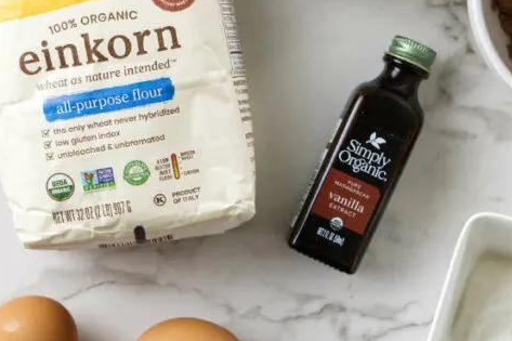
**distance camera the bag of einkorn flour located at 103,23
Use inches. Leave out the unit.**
21.2

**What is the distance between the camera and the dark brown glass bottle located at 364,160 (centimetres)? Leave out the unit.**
56.5

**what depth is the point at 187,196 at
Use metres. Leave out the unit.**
0.546

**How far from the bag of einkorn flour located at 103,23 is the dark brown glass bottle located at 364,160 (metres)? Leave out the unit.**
0.134

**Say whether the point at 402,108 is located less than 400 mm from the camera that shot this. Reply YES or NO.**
NO

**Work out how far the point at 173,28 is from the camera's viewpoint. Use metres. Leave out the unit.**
0.541

